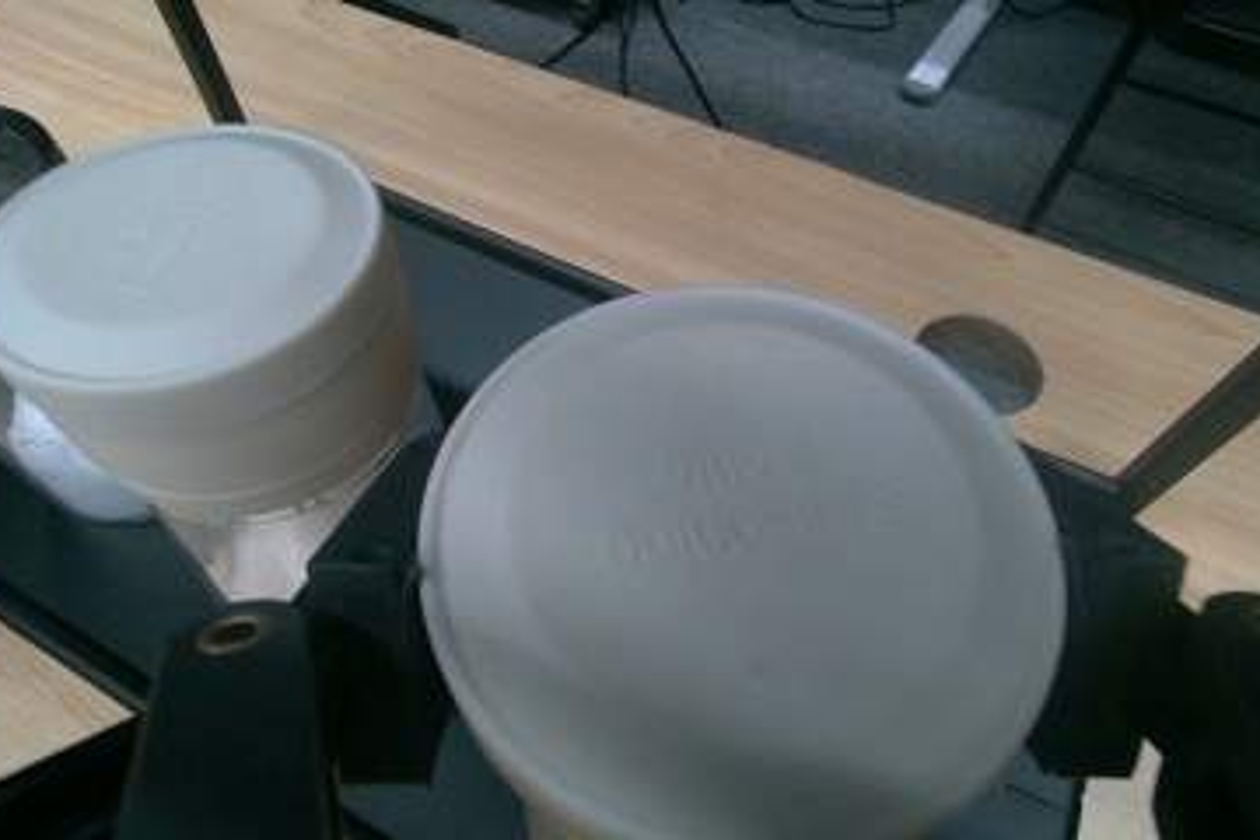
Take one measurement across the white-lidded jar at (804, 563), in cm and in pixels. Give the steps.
Physical size: about 6.1 cm
Edge pixels: (421, 563), (1062, 563)
Apparent size = 1062 - 421 = 641 px
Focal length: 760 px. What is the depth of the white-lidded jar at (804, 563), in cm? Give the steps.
Distance from the camera = focal length * physical size / apparent size = 760 * 6.1 / 641 = 7.2 cm
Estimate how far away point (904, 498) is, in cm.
7.6
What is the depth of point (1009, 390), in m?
0.291
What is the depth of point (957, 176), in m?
1.421
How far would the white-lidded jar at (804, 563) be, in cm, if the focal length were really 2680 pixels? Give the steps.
Distance from the camera = focal length * physical size / apparent size = 2680 * 6.1 / 641 = 25.5 cm
